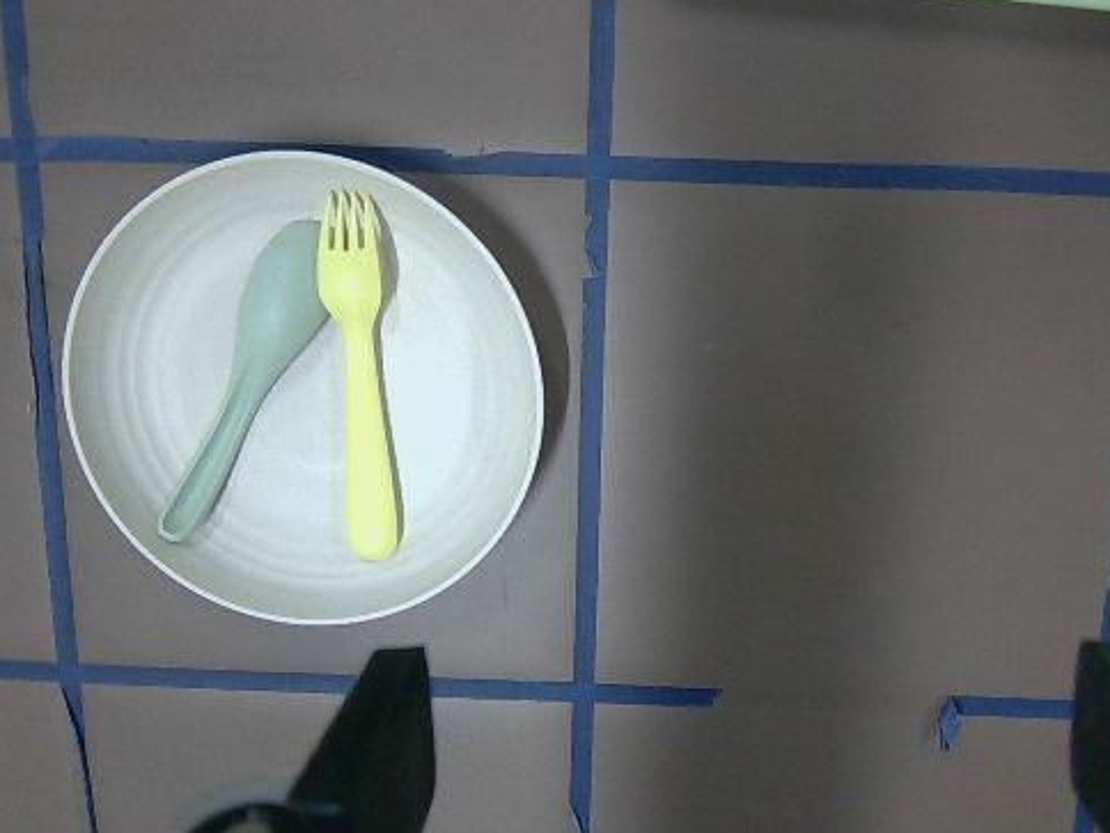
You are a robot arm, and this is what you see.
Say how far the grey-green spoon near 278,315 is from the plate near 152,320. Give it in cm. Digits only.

5.9

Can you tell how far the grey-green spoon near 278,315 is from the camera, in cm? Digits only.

44.3

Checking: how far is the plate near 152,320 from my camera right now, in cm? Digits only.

45.5

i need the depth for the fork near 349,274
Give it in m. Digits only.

0.436

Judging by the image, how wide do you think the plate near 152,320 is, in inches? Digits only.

7.7

